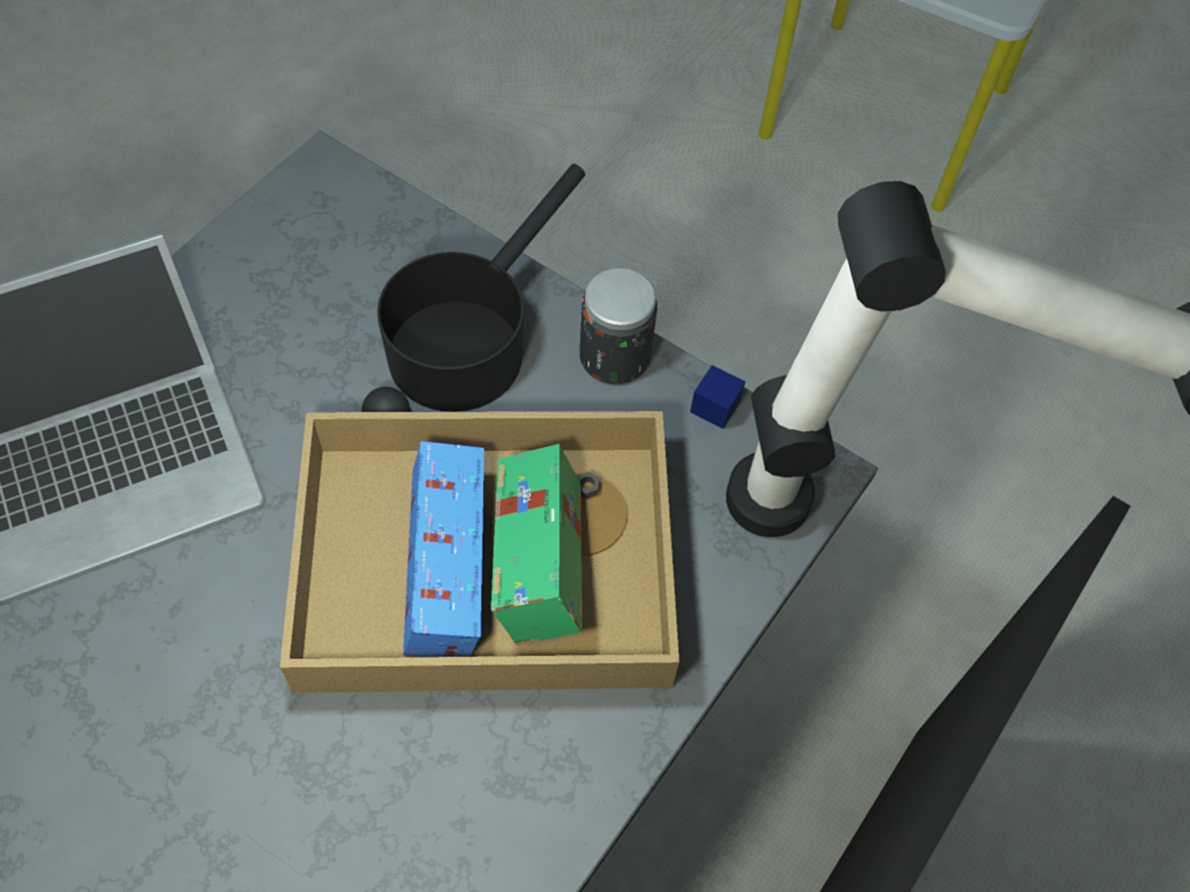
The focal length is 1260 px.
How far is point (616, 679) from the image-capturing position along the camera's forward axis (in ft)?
4.305

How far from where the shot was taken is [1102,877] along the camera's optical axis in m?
1.853

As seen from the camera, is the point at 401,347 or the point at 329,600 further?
the point at 401,347

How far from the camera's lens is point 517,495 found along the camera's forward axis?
1.351m

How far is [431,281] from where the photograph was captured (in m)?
1.540

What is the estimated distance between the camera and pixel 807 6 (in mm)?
2793

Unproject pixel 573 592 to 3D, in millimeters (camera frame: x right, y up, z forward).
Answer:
(-22, -151, 1297)

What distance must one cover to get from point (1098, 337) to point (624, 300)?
0.541m

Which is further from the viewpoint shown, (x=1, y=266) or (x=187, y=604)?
(x=1, y=266)

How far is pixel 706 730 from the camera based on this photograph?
194.2 centimetres

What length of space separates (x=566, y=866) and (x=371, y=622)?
33.2 cm

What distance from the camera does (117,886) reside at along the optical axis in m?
1.214

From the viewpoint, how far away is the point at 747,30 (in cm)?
274.7

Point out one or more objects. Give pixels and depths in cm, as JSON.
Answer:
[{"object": "box", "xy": [537, 546], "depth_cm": 129.4}]

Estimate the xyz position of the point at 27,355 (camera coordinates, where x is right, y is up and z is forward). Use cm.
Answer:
(-63.3, 10.1, 140.1)

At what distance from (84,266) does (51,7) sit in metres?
1.638

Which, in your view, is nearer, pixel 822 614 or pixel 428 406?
pixel 428 406

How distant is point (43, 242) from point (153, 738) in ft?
4.634
